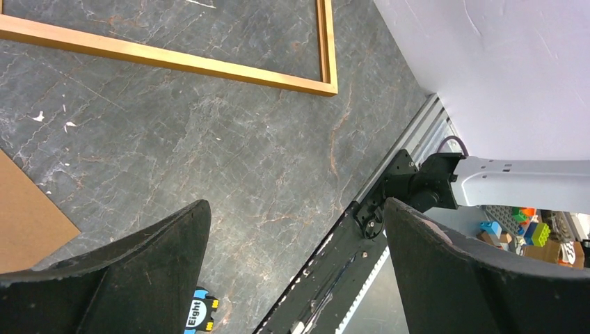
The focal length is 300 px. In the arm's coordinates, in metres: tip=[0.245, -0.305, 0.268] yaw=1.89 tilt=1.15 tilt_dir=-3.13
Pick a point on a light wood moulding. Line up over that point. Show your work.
Light wood moulding: pixel (21, 30)
Spot straight below the gripper: (180, 215)
Offset right in the image ~ -0.159 m
Offset up in the image ~ 0.170 m
Image right, in the arm's axes = (cos(yaw), sin(yaw)) = (cos(1.89), sin(1.89)) = (-0.314, 0.949)
Image up, in the arm's axes = (-sin(yaw), cos(yaw)) = (-0.949, -0.314)
Move = offset right * image right + offset up * image up = -0.159 * (-0.314, 0.949) + 0.170 * (-0.949, -0.314) = (-0.111, -0.204) m
Goal = tip + move = (0.245, -0.305) + (-0.111, -0.204) = (0.134, -0.509) m
Length of the move = sqrt((-0.111)**2 + (-0.204)**2) = 0.232 m
Already lined up (within 0.02 m)? 0.232 >= 0.02, so no
